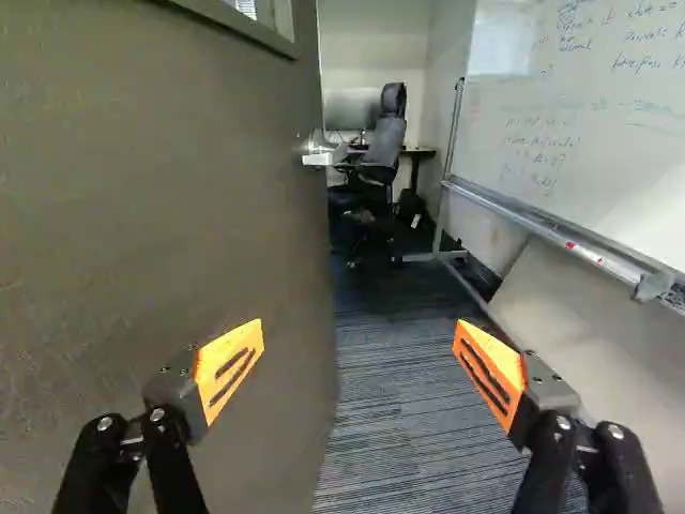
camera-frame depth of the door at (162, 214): 8.3 inches
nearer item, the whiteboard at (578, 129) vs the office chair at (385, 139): the whiteboard
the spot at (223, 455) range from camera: 12.5 inches
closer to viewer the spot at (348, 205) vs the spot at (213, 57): the spot at (213, 57)
